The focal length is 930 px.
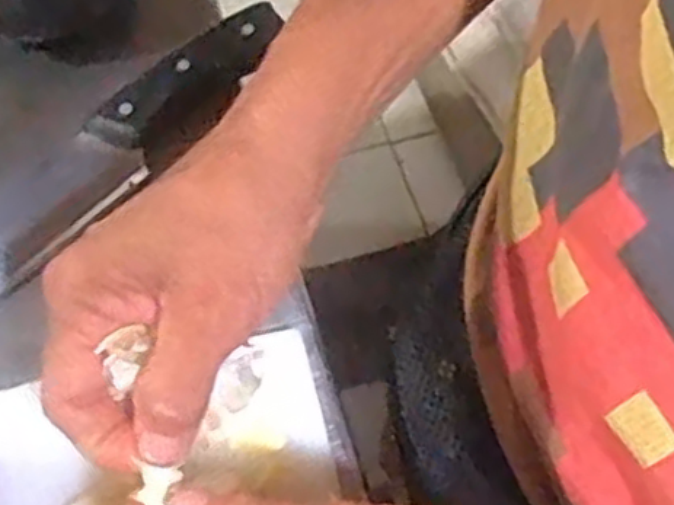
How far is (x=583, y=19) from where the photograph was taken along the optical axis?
12.15 inches

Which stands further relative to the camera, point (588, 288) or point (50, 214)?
point (50, 214)

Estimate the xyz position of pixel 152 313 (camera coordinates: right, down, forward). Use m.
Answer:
(-0.061, 0.020, 0.303)

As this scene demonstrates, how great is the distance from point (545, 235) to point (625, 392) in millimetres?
60

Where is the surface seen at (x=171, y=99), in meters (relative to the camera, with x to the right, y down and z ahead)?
(-0.088, -0.081, 0.489)

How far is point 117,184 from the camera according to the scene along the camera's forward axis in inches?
18.43

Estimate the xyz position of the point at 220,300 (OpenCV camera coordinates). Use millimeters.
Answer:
(-37, 15, 291)

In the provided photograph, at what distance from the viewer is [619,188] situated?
0.276 metres

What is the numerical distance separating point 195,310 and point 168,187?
0.139 feet

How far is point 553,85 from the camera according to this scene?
0.327m

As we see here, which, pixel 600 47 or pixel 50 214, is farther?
pixel 50 214

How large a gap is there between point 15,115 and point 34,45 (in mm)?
44

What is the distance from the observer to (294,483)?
0.384 meters

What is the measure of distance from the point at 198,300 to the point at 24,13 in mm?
297

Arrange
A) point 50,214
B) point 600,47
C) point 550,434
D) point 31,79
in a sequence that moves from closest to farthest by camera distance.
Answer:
point 600,47 → point 550,434 → point 50,214 → point 31,79

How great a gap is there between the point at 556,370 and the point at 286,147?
4.74 inches

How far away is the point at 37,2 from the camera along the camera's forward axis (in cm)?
51.2

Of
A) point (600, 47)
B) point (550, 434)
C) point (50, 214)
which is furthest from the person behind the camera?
point (50, 214)

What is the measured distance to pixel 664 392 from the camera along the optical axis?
281 mm

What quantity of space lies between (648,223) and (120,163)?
287 millimetres

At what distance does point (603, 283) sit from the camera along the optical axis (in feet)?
0.958

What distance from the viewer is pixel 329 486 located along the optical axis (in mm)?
385

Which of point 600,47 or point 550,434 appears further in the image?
point 550,434
